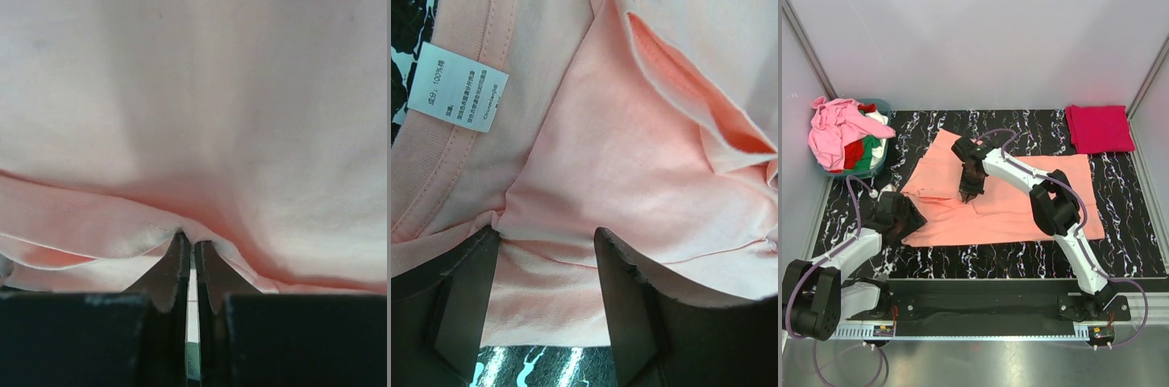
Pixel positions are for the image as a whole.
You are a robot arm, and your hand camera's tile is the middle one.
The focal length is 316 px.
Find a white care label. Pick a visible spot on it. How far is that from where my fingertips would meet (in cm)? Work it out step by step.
Where the fingertips would meet: pixel (543, 237), depth ≈ 14.9 cm
White care label: pixel (458, 87), depth ≈ 12.3 cm
Ahead = object depth − fingertip depth = 12.3 − 14.9 = -2.6 cm
Right of the fingertips ≈ -3.3 cm
Down from the fingertips ≈ -6.2 cm
Distance = √(ahead² + right² + down²) = √((-2.6)² + (-3.3)² + (-6.2)²) = 7.5 cm
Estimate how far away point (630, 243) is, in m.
0.190
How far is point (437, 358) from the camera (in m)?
0.077
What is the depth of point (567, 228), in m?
0.163
